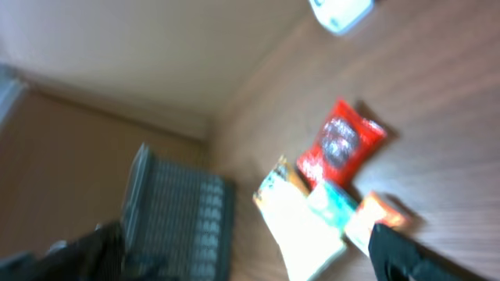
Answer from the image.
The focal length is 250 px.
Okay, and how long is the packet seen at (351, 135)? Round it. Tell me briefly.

Somewhere around 15 cm.

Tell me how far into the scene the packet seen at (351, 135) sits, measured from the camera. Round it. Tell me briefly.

39 cm, roughly.

